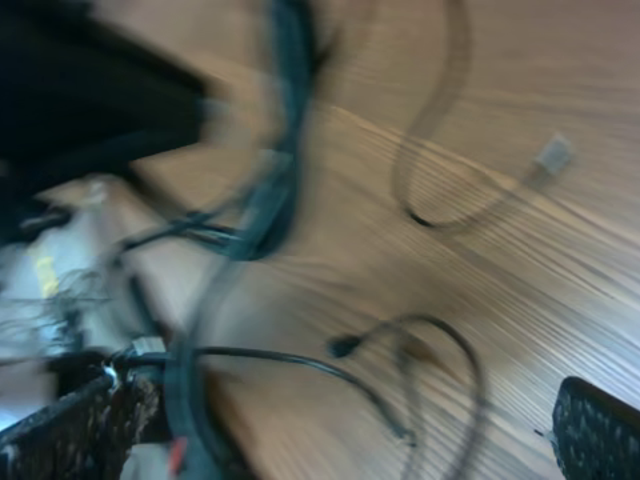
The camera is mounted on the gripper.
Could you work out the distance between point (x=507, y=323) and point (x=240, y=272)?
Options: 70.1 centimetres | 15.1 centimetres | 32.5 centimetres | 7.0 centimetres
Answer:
32.5 centimetres
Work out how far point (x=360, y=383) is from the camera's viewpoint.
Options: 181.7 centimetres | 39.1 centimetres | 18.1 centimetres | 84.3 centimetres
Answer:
39.1 centimetres
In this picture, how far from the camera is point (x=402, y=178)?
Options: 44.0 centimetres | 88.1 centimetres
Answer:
44.0 centimetres
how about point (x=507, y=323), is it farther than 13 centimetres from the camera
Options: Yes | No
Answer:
Yes
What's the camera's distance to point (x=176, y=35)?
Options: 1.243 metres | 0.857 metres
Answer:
0.857 metres
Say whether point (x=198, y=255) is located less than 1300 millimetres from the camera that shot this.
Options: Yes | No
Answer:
Yes
